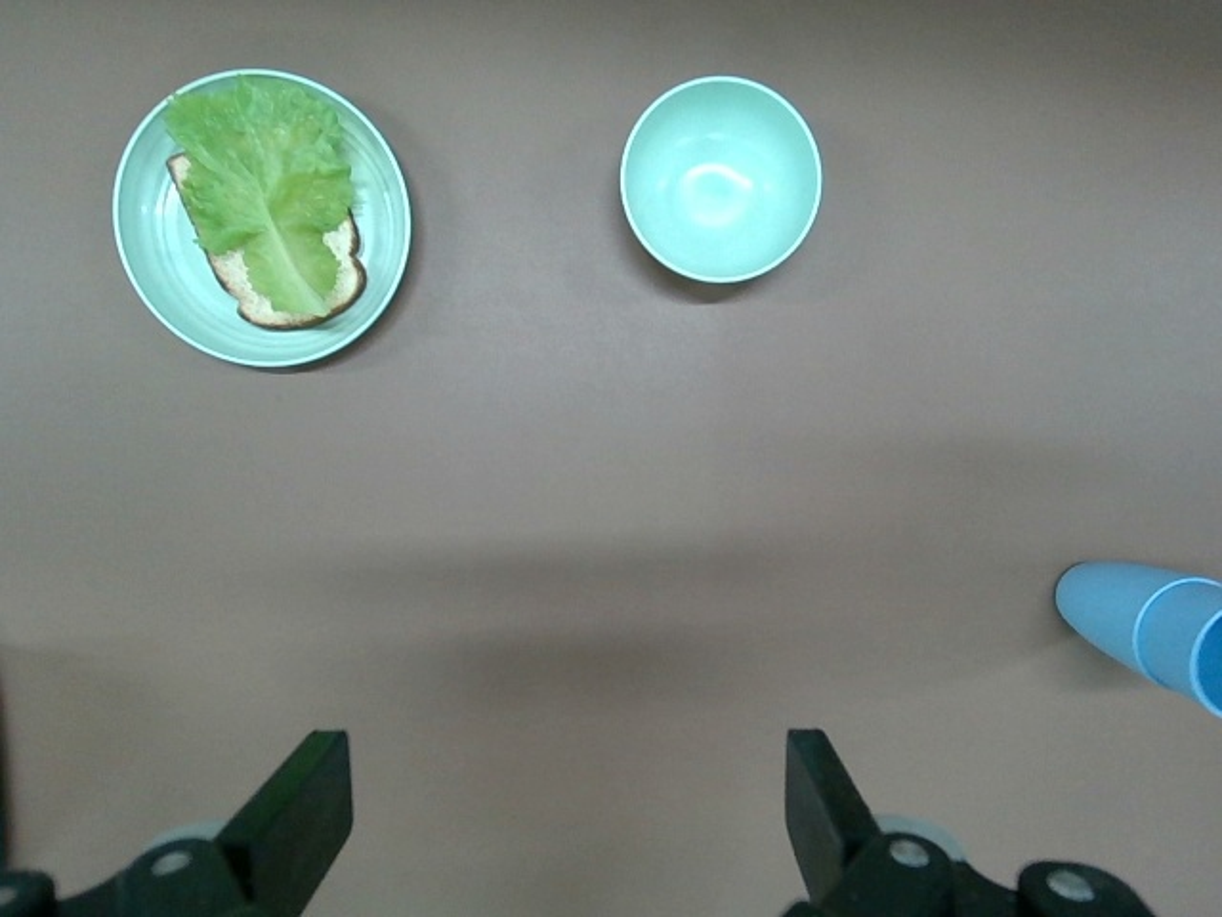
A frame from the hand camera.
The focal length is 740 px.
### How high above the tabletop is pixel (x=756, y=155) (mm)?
20

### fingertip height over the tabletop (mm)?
393

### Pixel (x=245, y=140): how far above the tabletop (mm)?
32

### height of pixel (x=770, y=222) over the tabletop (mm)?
22

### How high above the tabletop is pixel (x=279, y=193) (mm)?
34

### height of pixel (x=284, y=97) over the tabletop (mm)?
28

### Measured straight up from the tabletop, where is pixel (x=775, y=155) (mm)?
27

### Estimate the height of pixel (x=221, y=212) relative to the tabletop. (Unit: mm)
28

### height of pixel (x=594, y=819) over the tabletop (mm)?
0

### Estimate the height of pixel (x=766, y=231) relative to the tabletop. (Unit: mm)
22

